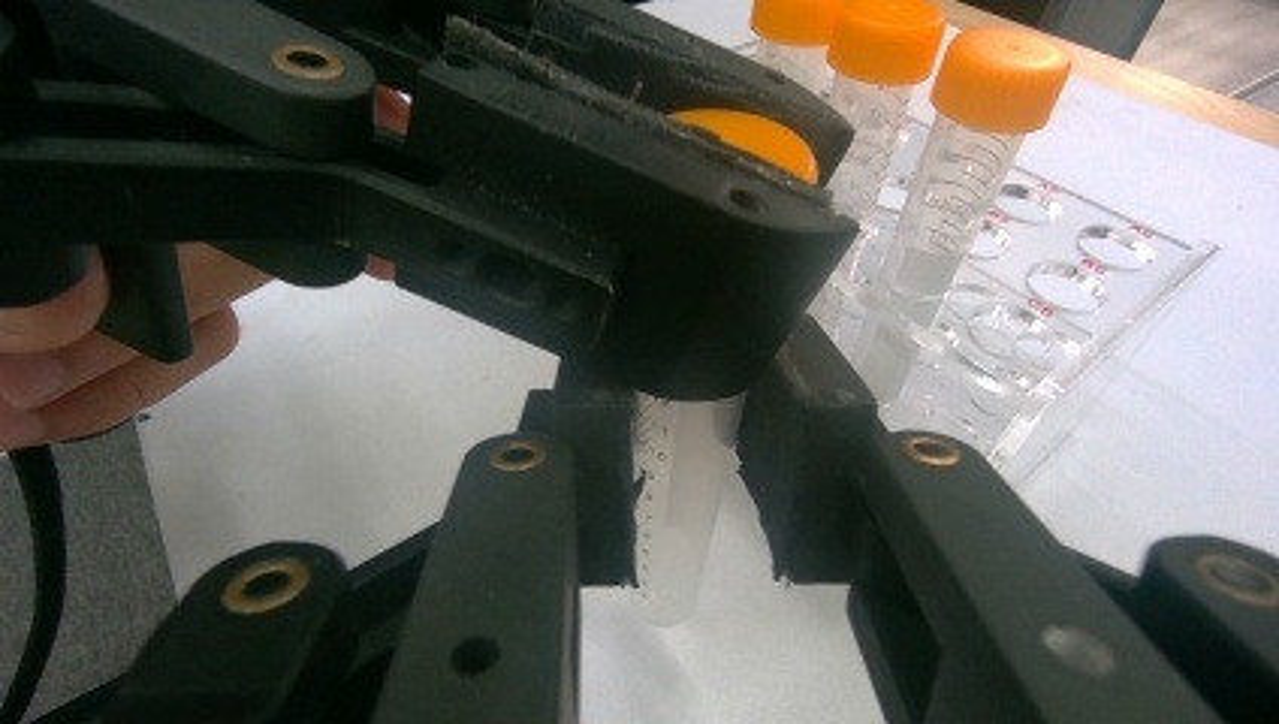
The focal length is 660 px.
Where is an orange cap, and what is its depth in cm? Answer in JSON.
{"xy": [1006, 67], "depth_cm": 11.0}
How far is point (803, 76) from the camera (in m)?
0.145
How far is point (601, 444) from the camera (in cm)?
8.2
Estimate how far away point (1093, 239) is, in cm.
16.2
